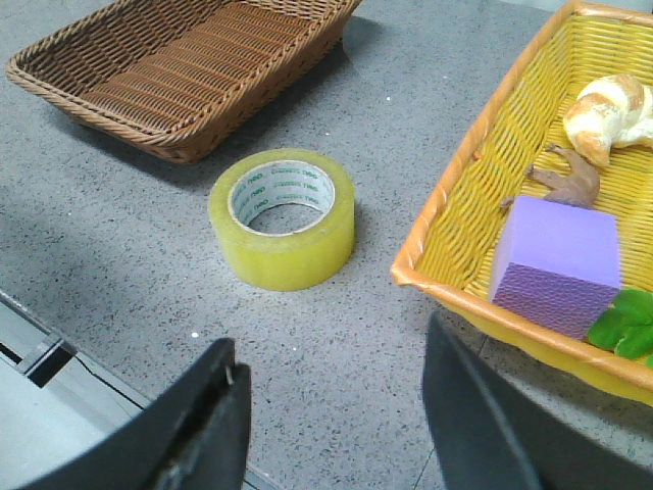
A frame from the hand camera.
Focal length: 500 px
**Question:** What's the grasp width for the tape at [293, 260]?
**Answer:** 105 mm

**Question:** The purple block at [556, 276] — depth?
**Answer:** 287 mm

**Question:** From the camera's point of view, is the croissant at [610, 114] or the brown basket at [166, 76] farther away?
**Answer:** The brown basket

